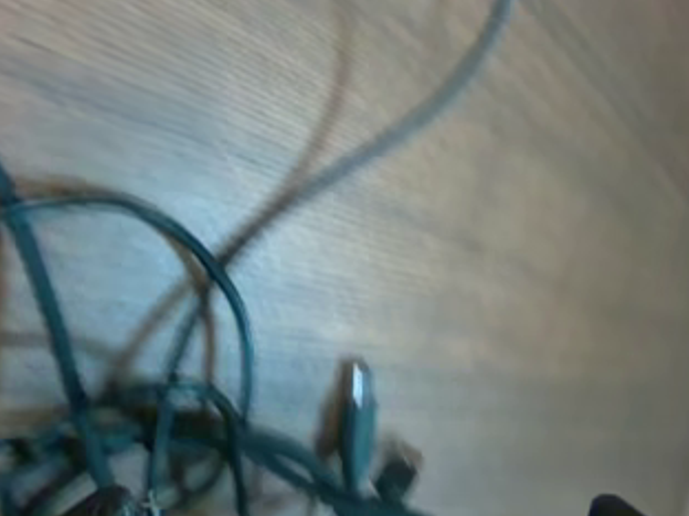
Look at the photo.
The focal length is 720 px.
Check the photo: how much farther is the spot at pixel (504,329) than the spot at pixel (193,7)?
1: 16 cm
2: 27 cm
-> 1
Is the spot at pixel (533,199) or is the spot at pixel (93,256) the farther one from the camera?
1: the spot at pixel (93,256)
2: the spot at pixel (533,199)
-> 2
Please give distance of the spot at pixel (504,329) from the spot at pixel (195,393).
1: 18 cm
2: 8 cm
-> 1
